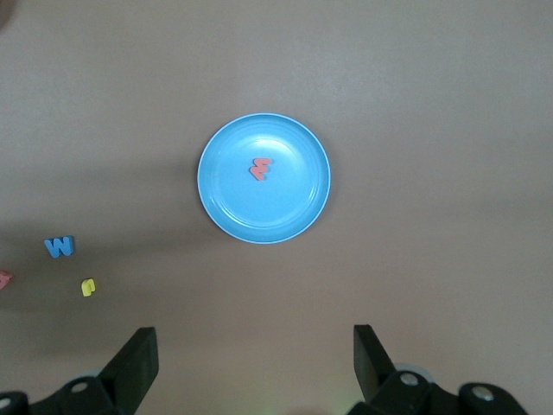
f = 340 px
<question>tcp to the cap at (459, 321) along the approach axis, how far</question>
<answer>I don't see the cap anywhere in the frame.</answer>
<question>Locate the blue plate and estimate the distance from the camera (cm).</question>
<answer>(294, 203), 52.7 cm</answer>
